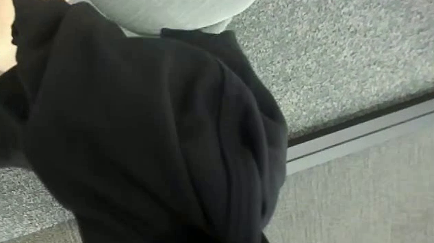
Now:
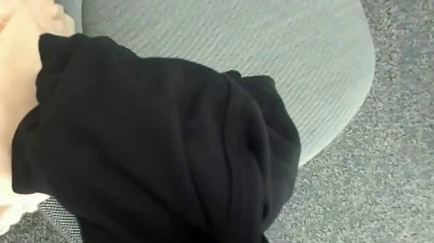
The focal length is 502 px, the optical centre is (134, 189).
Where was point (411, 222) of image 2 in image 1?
[350, 42]
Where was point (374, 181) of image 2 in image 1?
[316, 9]
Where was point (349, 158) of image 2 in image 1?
out of view
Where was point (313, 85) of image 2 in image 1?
out of view
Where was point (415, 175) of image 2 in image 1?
out of view
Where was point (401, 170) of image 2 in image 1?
out of view
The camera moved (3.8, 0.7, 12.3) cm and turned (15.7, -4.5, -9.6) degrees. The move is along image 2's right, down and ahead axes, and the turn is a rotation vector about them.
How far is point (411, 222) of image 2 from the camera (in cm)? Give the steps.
Same point in image 1: (350, 42)
Lens distortion: small
Corrected for the turn = (350, 42) rotated by (-15.7, 4.5, 9.6) degrees = (401, 221)
Shift in x = 401 - 411 = -10 px
Pixels from centre = 401 - 134 = 267 px
Depth = (focal length * move right - pixels from centre * move ahead) / shift = (502 * 3.8 - 267 * 12.3) / (-10) = (1907.6 - 3284.1) / (-10) = -1376.5 / (-10) = 137.7 cm
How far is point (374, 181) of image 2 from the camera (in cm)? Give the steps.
Same point in image 1: (316, 9)
Lens distortion: small
Corrected for the turn = (316, 9) rotated by (-15.7, 4.5, 9.6) degrees = (368, 185)
Shift in x = 368 - 374 = -6 px, too small to triangulate
Depth ~ 132.8 cm
